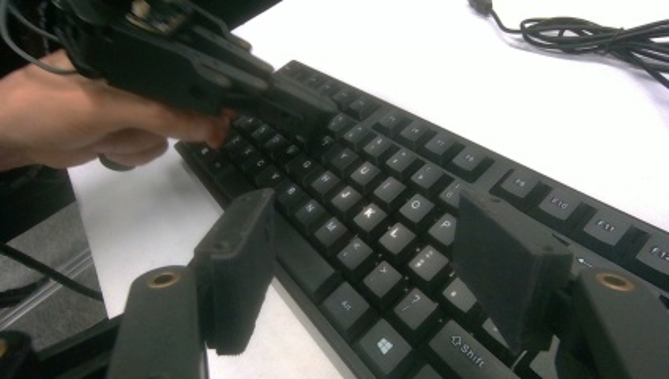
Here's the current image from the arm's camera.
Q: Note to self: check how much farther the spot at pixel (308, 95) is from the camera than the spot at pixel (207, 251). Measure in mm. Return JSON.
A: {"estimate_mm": 135}
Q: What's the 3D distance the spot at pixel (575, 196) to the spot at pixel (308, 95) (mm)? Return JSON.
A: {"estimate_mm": 147}
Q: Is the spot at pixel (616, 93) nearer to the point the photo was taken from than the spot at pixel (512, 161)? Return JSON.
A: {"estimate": false}
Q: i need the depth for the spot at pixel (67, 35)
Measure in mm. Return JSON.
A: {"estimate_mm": 156}
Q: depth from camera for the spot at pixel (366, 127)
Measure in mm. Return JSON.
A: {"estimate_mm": 223}
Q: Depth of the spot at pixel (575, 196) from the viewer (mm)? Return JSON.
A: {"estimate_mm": 152}
